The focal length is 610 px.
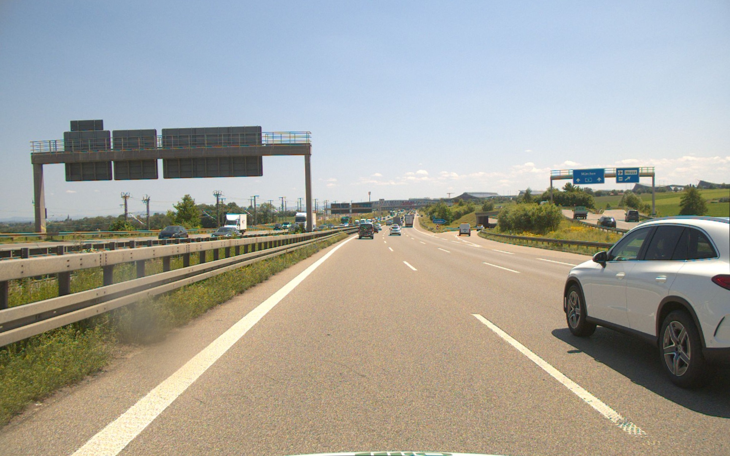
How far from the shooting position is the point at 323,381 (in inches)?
242

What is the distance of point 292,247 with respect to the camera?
93.2ft

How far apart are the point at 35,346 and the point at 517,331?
21.2ft

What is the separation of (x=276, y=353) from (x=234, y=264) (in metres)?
8.54

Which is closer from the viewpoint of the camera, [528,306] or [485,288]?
[528,306]

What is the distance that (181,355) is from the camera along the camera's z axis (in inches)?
291

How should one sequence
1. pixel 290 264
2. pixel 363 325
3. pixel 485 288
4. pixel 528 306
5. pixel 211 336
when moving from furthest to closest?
pixel 290 264, pixel 485 288, pixel 528 306, pixel 363 325, pixel 211 336

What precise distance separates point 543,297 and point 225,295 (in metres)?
7.10

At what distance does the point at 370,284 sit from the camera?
680 inches

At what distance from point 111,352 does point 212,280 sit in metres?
6.96

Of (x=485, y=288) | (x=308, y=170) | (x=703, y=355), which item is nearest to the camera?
(x=703, y=355)

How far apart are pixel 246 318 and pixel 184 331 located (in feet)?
4.93

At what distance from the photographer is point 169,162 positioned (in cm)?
5541

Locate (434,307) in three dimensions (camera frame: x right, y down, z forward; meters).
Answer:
(1.25, 1.57, 12.13)

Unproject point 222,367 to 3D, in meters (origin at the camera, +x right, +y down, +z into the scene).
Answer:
(-1.64, 1.51, 6.77)

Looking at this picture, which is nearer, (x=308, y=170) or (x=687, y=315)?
(x=687, y=315)

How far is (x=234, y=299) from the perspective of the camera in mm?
12689

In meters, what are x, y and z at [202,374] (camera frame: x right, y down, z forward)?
(-1.78, 1.51, 6.46)

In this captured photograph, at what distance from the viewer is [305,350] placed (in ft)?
25.3

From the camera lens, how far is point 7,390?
489 centimetres

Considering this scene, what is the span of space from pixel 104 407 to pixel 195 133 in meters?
52.6

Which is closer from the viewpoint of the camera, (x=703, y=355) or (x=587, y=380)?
(x=703, y=355)

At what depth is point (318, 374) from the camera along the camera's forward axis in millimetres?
6462
